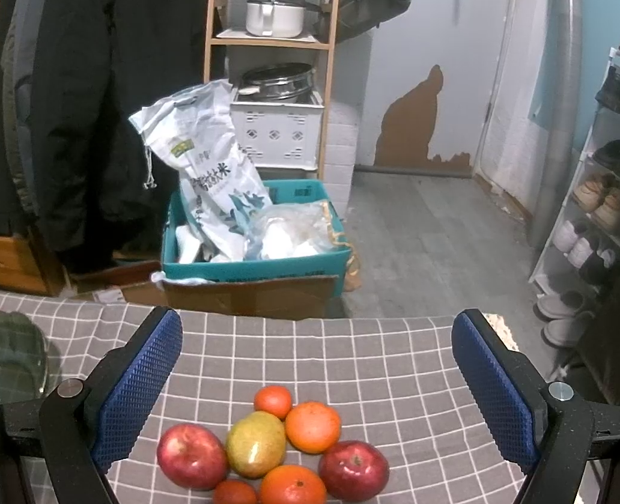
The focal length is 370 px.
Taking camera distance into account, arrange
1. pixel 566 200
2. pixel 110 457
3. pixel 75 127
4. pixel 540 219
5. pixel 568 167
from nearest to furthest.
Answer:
pixel 110 457
pixel 75 127
pixel 566 200
pixel 568 167
pixel 540 219

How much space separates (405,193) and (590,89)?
0.977 meters

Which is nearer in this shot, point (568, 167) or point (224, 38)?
point (224, 38)

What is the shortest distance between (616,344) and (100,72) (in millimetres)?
1252

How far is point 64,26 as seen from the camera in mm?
471

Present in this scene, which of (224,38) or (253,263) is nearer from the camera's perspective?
(253,263)

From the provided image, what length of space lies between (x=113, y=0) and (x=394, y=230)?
122.6 cm

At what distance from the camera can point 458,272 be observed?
4.120 ft

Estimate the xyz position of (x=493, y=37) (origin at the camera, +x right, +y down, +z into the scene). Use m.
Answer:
(0.902, -1.028, 1.429)

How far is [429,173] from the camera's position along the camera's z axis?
6.142 feet

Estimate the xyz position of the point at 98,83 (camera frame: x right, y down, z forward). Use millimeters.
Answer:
(-400, -303, 558)

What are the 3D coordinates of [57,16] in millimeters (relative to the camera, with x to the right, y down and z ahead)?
(-470, -413, 457)

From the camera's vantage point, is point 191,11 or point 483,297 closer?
point 191,11

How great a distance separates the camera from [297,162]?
0.888 metres

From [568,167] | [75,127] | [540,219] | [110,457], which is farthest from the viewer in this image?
[540,219]

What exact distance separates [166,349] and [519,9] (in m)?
1.963

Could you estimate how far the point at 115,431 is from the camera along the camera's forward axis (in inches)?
2.82

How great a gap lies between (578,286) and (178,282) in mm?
1238

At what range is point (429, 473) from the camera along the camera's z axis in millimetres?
361

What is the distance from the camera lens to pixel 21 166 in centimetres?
58.6

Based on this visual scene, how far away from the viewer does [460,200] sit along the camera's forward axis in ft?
5.535

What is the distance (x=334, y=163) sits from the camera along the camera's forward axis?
128.0cm

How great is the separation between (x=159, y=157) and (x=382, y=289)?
797 mm
